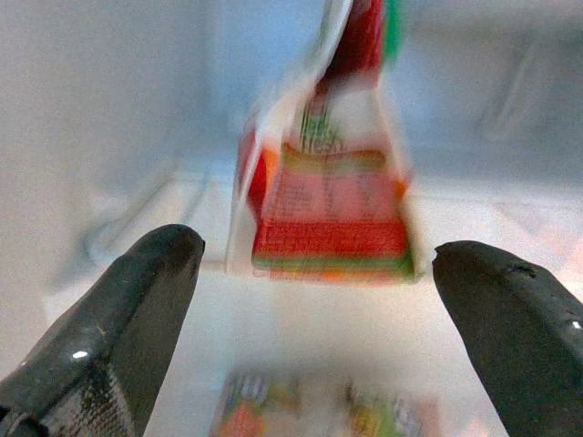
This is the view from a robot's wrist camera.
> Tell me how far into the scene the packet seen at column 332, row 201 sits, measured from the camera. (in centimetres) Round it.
About 11cm.
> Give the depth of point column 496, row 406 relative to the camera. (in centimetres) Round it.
About 8cm.
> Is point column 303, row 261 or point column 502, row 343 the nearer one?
Point column 502, row 343.
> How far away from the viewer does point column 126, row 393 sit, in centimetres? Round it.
About 6cm.
